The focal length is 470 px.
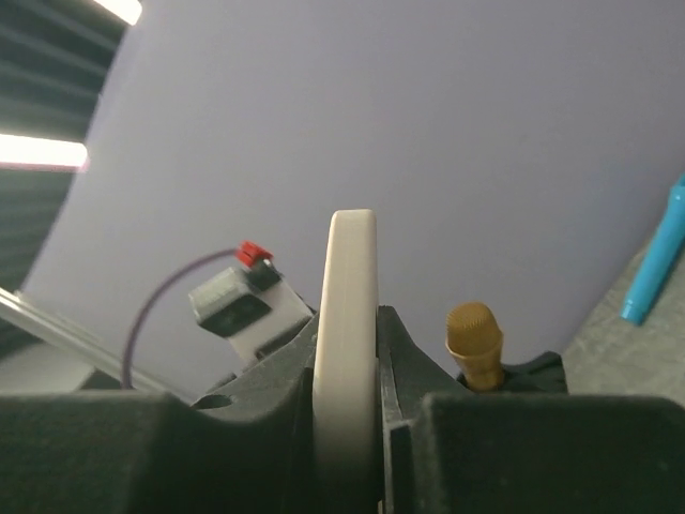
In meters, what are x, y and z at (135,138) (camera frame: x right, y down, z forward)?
(-0.345, -0.198, 0.800)

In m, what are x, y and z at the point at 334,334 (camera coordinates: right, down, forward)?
(-0.002, 0.017, 0.101)

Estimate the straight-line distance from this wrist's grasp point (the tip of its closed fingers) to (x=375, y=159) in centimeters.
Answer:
64.6

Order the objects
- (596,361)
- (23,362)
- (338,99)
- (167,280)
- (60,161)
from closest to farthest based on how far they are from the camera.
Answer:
(596,361), (338,99), (167,280), (60,161), (23,362)

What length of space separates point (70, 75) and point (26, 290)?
2.138 meters

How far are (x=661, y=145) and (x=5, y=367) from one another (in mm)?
4071

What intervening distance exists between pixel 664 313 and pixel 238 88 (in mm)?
718

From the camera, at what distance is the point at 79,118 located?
2.795 metres

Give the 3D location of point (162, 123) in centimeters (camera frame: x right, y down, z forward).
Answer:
(-29.8, -22.1, 79.0)

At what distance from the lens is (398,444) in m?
0.046

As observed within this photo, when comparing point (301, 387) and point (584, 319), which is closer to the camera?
point (301, 387)

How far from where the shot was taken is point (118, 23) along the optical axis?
2622 mm

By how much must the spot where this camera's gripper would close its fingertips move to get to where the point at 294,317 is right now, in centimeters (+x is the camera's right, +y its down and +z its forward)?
(-4.1, 2.8, 20.7)

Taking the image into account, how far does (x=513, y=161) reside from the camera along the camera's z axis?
0.746 meters

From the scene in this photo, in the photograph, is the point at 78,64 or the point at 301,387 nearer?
the point at 301,387

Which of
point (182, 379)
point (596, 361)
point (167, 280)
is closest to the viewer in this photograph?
point (596, 361)

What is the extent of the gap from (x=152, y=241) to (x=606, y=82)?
31.59 inches

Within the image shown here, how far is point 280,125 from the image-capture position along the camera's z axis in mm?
771

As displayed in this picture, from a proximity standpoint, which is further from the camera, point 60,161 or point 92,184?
point 60,161

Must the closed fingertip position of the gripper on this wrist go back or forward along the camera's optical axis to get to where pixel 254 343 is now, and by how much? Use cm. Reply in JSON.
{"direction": "forward", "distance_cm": 20.0}

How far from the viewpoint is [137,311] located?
86.5 cm

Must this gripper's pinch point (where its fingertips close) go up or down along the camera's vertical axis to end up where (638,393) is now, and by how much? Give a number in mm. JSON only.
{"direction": "down", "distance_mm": 156}

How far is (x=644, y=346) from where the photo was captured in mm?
592

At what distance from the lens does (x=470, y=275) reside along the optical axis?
0.793m

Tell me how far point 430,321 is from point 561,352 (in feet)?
0.794

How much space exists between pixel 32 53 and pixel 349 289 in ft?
9.094

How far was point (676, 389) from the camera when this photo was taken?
1.669ft
